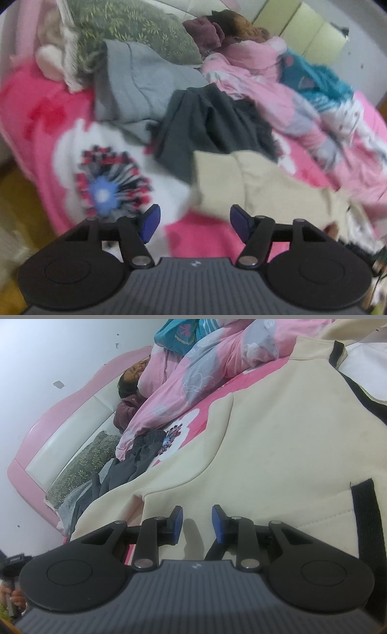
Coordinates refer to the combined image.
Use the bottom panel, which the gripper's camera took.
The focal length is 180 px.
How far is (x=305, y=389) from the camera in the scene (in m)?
0.153

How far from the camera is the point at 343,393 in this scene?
11.3cm

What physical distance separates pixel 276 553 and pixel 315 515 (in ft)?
0.131

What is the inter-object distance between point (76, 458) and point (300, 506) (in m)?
0.880

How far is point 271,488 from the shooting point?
0.409 feet

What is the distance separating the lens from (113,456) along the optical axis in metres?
0.717

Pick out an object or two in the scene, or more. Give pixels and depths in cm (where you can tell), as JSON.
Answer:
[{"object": "cream sweatshirt", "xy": [278, 440], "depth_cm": 14.5}, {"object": "sleeve", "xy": [145, 488]}]

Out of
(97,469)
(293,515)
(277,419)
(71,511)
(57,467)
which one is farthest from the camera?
(57,467)

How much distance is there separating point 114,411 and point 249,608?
120.4 centimetres

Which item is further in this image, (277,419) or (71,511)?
(71,511)

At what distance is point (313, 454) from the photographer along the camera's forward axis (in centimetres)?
11.0

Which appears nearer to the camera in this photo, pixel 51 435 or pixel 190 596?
pixel 190 596

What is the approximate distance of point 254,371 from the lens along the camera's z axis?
401 mm

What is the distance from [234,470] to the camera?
0.162m

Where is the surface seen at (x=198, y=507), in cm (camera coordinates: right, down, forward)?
(0.1, 3.4, 16.3)

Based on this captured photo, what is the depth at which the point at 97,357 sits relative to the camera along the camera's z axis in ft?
3.478

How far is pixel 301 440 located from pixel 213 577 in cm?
12.2

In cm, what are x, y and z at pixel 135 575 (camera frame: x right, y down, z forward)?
(-2.1, 3.5, 5.1)
